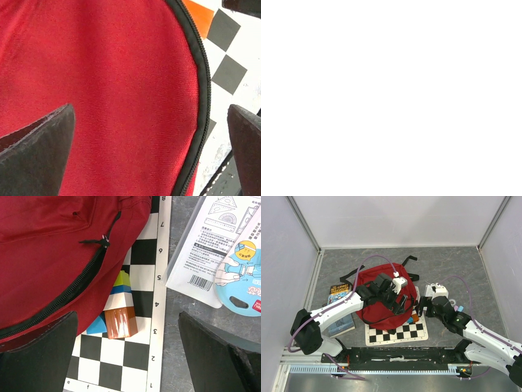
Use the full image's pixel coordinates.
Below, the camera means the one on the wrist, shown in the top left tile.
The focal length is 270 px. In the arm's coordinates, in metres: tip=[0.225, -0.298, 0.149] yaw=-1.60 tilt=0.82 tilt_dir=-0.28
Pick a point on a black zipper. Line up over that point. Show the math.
Black zipper: at (199, 69)
Going straight down, the gripper lands at: (135, 96)
Offset right in the image ≈ 0.037 m
Offset up in the image ≈ 0.020 m
Image right, in the arm's axes = (cos(yaw), sin(yaw)) = (cos(-1.60), sin(-1.60)) = (-0.029, -1.000)
Image up, in the arm's axes = (-sin(yaw), cos(yaw)) = (1.000, -0.029)
Move = offset right × image right + offset up × image up = 0.037 × (-0.029, -1.000) + 0.020 × (1.000, -0.029) = (0.019, -0.038) m
Target = tip + move = (0.225, -0.298) + (0.019, -0.038) = (0.244, -0.336) m
Length of the move = √(0.019² + (-0.038)²) = 0.042 m
Lined up before moving (within 0.02 m)? 0.042 ≥ 0.02, so no
